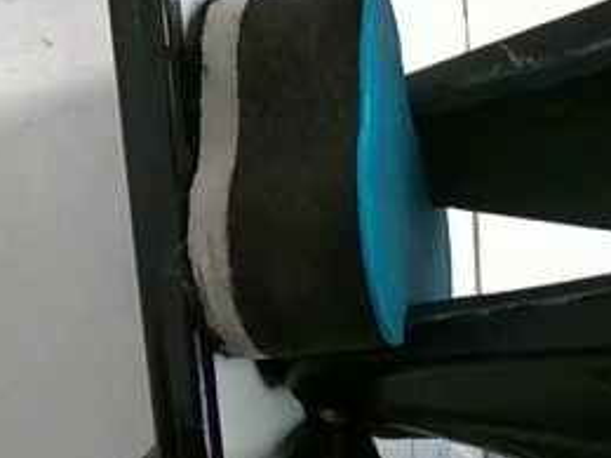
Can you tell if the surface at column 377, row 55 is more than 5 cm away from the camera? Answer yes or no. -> Yes
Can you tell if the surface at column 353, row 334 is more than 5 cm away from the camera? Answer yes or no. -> Yes
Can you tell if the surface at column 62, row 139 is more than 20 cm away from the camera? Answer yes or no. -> Yes
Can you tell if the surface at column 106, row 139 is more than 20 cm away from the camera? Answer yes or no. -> Yes
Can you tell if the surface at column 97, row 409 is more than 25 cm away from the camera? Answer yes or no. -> Yes
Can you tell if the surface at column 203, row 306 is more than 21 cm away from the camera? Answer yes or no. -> No
